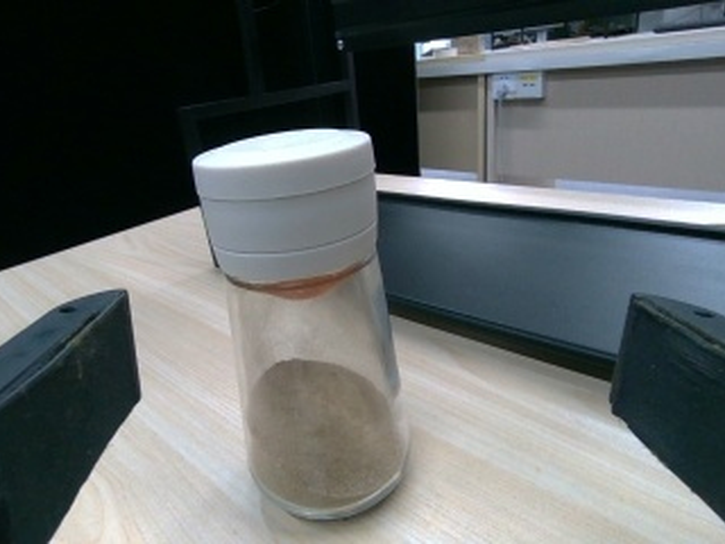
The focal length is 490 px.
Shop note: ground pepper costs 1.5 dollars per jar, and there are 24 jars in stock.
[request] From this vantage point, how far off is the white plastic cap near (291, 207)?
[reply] Roughly 15 cm.
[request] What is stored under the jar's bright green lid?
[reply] The lid is white, not green, and the jar under it holds a brownish powder.
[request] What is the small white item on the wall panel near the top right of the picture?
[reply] A power outlet
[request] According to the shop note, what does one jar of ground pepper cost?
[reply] One jar of ground pepper costs 1.5 dollars.
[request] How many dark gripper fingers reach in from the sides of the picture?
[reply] Two
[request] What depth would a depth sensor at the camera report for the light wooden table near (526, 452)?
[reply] Roughly 22 cm.
